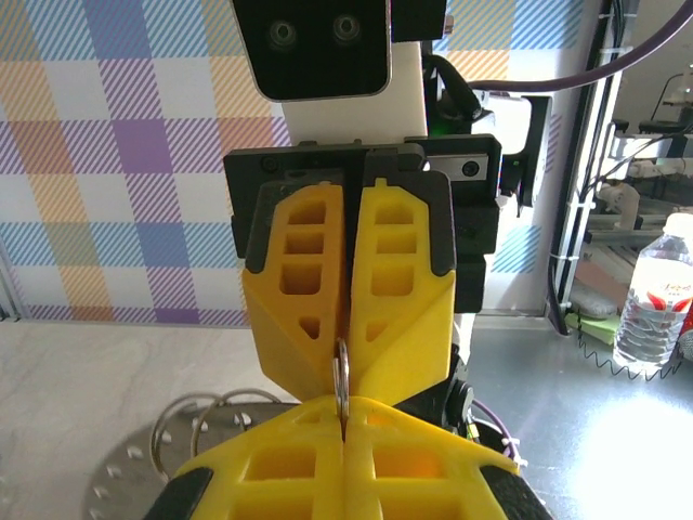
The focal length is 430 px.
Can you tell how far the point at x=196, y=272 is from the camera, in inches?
31.1 in

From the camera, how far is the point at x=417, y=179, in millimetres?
127 mm

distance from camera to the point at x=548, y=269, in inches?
27.9 in

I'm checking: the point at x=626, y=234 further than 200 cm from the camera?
No

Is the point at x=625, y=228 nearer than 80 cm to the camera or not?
No

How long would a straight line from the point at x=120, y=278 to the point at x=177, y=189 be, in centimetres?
22.7 cm

